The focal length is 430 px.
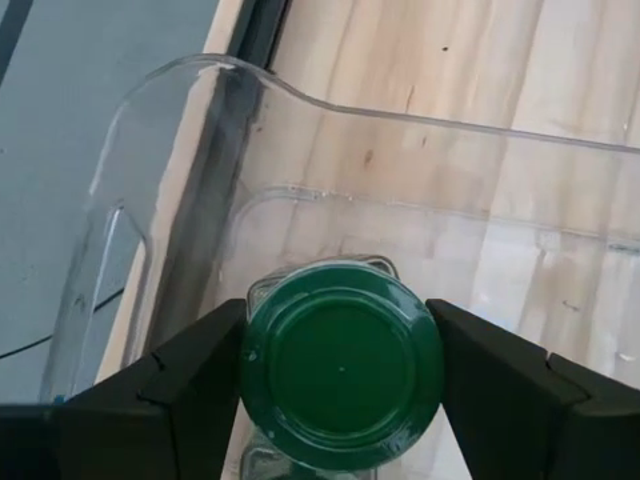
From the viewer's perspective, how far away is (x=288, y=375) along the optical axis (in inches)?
3.50

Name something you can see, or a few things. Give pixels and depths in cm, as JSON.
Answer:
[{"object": "green-lidded spice jar", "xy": [342, 360], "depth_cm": 8.9}]

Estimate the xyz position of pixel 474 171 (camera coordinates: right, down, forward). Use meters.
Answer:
(0.077, -0.034, 0.220)

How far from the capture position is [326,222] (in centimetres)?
22.0

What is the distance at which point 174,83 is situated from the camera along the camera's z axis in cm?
22.4

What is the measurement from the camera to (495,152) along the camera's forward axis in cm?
22.1

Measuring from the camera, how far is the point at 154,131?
0.732 feet

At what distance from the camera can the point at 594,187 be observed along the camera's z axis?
0.712 ft

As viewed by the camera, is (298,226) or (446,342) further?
(298,226)

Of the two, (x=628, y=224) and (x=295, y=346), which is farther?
(x=628, y=224)

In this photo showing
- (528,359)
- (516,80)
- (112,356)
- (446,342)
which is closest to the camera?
(528,359)

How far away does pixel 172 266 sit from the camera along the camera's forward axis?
0.207 meters

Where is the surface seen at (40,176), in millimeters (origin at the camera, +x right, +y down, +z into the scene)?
(-688, -156, 1021)

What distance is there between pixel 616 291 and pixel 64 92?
1.217 meters

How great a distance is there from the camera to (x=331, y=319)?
0.089m

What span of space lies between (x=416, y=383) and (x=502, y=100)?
0.184 meters

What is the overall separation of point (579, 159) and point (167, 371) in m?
0.223
